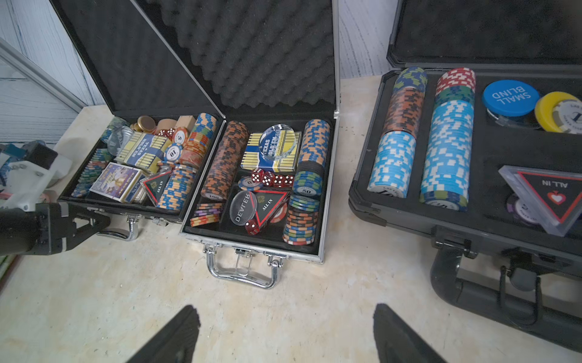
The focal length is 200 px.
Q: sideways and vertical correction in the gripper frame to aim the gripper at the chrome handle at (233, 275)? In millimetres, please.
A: left by 71, down by 124
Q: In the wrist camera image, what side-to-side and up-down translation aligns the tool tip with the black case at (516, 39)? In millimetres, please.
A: right by 266, up by 128
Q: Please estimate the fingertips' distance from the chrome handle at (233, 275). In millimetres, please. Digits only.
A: 191
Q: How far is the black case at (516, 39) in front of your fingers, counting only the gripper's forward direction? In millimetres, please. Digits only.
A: 226
